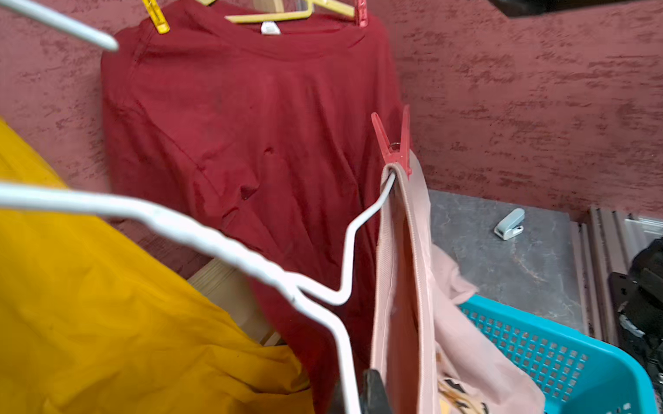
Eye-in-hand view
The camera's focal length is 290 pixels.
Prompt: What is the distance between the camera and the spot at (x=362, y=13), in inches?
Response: Approximately 18.5 inches.

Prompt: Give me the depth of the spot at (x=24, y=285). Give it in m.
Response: 0.319 meters.

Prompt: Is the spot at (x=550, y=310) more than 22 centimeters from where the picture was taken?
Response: Yes.

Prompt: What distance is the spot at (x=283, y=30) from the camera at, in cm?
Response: The depth is 45.1 centimeters.

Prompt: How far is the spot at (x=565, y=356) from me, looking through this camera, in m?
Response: It's about 0.330 meters away.

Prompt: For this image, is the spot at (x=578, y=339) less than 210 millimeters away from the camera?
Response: No.

